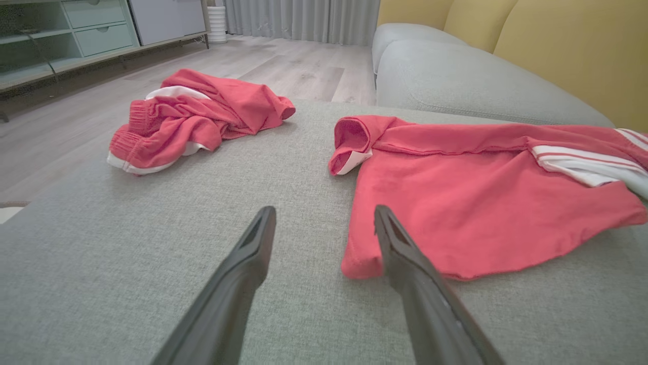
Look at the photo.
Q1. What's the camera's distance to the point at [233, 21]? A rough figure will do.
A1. About 335 cm.

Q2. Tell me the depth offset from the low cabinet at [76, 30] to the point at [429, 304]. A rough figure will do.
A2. About -124 cm.

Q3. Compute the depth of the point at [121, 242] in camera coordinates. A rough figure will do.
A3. About 18 cm.

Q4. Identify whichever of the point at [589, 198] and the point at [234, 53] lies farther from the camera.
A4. The point at [234, 53].

